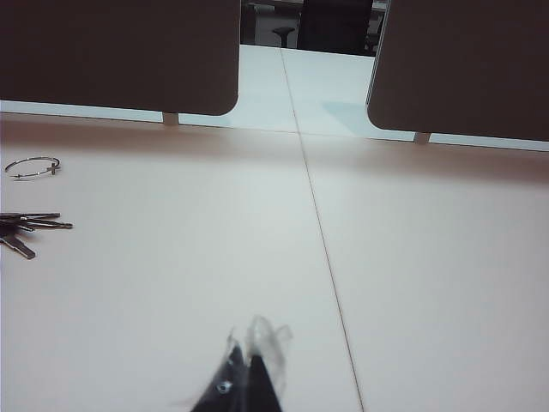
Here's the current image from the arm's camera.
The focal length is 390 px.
> what's the real distance the surface at (144, 18) to the earring at (54, 169)
I need it in mm. Leave out the unit.
217
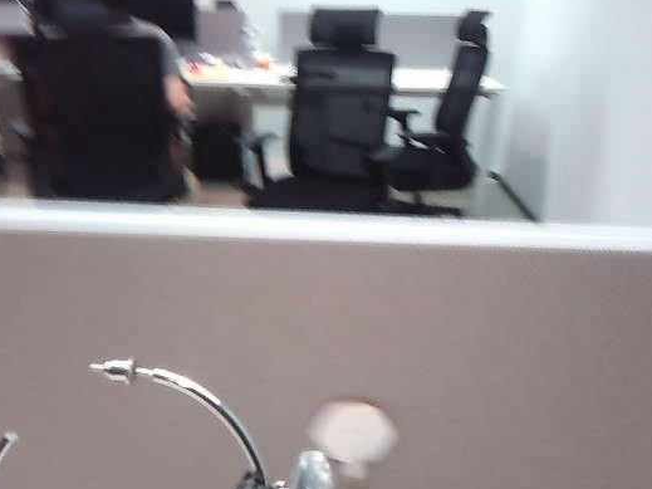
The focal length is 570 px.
> what's the real distance the surface at (352, 337) to the brown divider panel at (529, 367)
I need it in mm. Leave out the unit.
72
